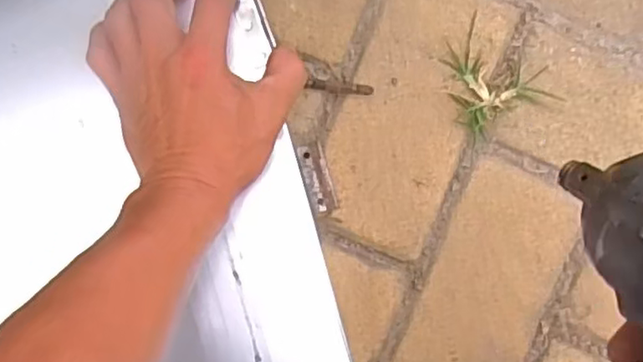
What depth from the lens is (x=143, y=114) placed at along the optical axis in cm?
37.2

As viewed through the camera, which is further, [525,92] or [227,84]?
[525,92]

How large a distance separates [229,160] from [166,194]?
40 mm

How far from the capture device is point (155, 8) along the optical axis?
370 mm

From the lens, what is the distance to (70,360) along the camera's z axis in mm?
251

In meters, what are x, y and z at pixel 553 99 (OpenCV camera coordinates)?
(0.162, -0.056, 0.452)

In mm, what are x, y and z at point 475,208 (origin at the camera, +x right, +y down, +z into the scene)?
(107, 19, 451)

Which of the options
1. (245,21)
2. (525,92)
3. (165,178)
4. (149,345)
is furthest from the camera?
(525,92)

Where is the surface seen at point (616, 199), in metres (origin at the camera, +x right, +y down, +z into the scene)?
(0.101, 0.006, 0.222)

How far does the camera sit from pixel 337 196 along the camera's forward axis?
438mm

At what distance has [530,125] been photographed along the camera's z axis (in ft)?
1.487

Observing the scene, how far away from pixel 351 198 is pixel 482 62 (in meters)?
0.129

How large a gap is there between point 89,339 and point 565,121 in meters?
0.344

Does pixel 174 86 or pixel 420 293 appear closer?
pixel 174 86

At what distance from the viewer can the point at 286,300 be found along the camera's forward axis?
0.416 m

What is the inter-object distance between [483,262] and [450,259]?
0.024 metres

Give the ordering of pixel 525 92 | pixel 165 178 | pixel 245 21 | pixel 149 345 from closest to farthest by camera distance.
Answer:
pixel 149 345, pixel 165 178, pixel 245 21, pixel 525 92

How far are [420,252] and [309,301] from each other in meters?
0.086

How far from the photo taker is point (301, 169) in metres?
0.429

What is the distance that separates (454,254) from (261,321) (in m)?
0.141

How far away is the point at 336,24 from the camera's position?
44.0 centimetres

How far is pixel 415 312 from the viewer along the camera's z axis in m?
0.450

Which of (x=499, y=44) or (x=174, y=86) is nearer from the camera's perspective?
(x=174, y=86)
